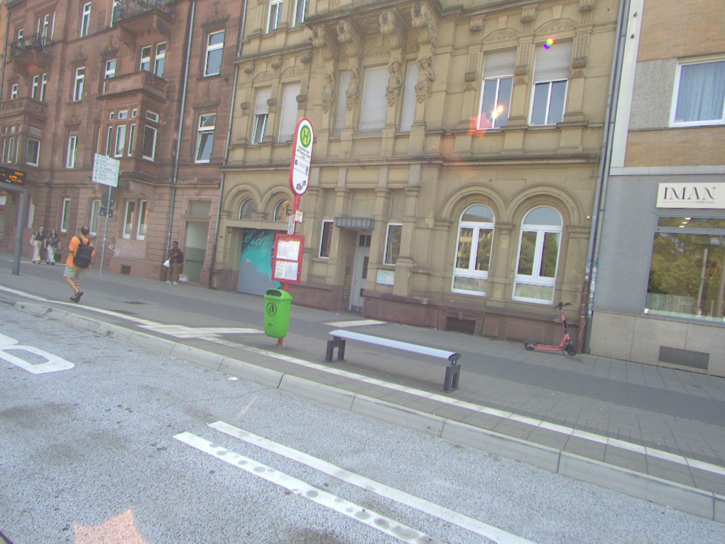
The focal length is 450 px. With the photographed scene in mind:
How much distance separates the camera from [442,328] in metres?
13.1

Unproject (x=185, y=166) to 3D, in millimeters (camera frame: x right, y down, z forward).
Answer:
(-7710, -4442, 19343)

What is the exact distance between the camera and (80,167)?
77.9ft

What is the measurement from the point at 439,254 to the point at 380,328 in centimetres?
314

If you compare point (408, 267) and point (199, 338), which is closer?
point (199, 338)

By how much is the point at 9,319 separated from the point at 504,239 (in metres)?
11.3

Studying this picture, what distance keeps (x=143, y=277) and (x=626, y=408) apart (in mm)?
19357

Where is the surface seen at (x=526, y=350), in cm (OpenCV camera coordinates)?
(390, 180, 1075)

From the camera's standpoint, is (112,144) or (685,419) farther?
(112,144)

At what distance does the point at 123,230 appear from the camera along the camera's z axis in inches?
843

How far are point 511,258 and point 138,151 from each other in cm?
1599

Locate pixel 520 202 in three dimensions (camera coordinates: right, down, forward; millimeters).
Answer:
(4327, -1812, 12453)

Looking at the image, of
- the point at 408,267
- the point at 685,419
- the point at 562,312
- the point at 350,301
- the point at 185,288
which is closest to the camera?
the point at 685,419

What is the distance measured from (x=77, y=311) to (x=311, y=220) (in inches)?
330

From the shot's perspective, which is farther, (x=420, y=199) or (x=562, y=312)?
(x=420, y=199)

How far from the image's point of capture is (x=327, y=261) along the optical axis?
1497 centimetres

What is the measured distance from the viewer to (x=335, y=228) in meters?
14.9

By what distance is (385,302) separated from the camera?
45.2 feet

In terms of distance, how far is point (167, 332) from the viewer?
717cm

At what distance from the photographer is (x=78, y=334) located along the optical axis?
689 cm

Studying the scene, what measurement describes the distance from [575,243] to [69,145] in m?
26.5

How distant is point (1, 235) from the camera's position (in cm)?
2928

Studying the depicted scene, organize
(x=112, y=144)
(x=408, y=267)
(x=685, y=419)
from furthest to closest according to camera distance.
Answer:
(x=112, y=144), (x=408, y=267), (x=685, y=419)
